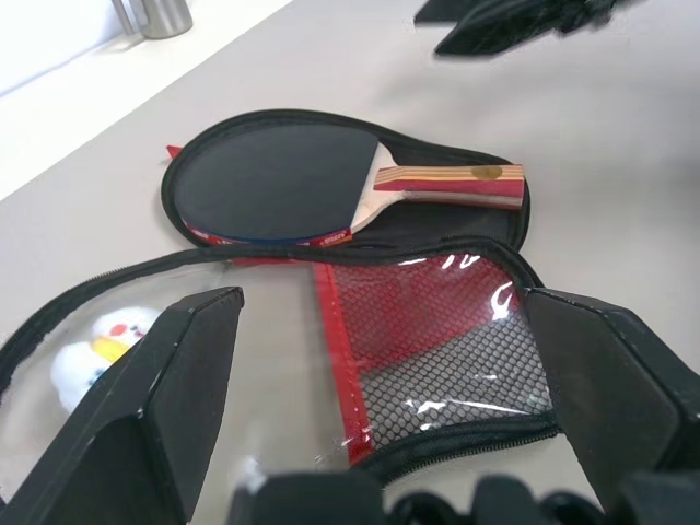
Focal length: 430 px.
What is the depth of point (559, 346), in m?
0.088
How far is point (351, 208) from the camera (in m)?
0.281
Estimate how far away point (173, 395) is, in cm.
6.5
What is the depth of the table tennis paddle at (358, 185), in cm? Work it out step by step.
Physical size ≈ 24.8 cm
Endpoints: (174, 185), (524, 185)
Size in the image = 524 - 174 = 350 px
Distance from the camera = focal length · physical size / size in the image = 430 · 24.8 / 350 = 30.5 cm
